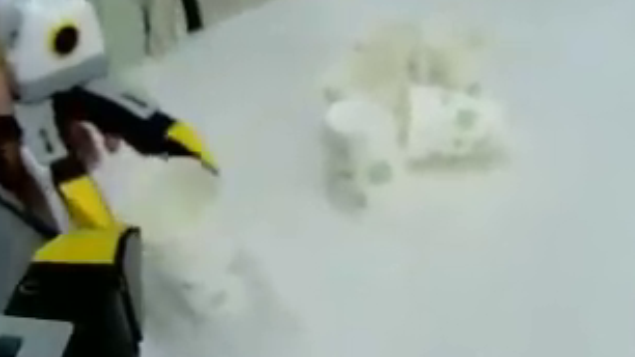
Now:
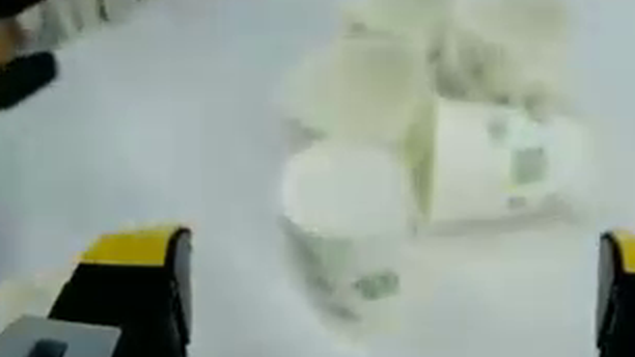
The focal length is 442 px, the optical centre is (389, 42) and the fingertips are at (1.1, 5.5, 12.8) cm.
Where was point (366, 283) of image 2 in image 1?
[374, 170]
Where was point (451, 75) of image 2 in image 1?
[421, 76]
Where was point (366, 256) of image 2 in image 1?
[373, 150]
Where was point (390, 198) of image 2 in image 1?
[386, 122]
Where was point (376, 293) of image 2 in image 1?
[379, 180]
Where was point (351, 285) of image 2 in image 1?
[365, 171]
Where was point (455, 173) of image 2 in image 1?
[422, 122]
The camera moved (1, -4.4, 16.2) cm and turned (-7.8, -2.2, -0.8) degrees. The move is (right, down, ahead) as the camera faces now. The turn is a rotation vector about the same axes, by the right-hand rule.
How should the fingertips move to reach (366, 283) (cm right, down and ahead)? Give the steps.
In image 1: (374, 170)
Lens distortion: too large to triangulate
Estimated depth ≈ 15.7 cm
Right of the camera ≈ -0.9 cm
Down from the camera ≈ 9.6 cm
Offset = (right, down, depth) - fingertips = (-0.9, 9.6, 15.7) - (1.1, 5.5, 12.8) = (-2.0, 4.1, 2.9) cm
Would closing now pinch that exact spot? no
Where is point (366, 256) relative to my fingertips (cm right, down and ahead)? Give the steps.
In image 1: (373, 150)
Lens distortion: too large to triangulate
Estimated depth ≈ 15.0 cm
Right of the camera ≈ -0.9 cm
Down from the camera ≈ 7.9 cm
Offset = (right, down, depth) - fingertips = (-0.9, 7.9, 15.0) - (1.1, 5.5, 12.8) = (-2.0, 2.4, 2.2) cm
Would closing now pinch that exact spot? no
